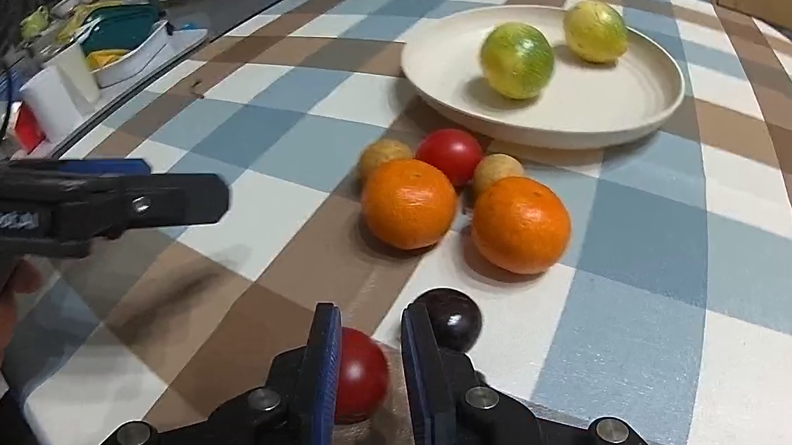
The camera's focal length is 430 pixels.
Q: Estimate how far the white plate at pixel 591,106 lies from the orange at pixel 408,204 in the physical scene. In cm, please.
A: 16.2 cm
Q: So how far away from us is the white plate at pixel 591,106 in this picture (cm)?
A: 24.7 cm
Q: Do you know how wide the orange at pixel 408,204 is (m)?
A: 0.040 m
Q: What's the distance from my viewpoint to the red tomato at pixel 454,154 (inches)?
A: 7.9 in
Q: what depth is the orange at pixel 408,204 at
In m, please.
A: 0.174 m
